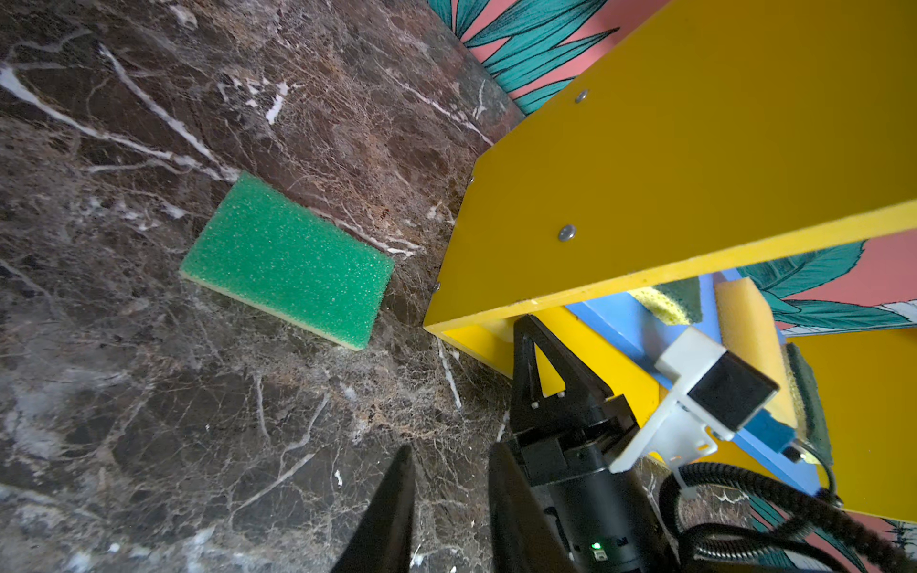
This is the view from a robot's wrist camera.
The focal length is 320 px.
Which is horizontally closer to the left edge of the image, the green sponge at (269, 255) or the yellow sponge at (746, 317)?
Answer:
the green sponge
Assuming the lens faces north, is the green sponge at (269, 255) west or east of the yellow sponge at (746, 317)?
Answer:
west
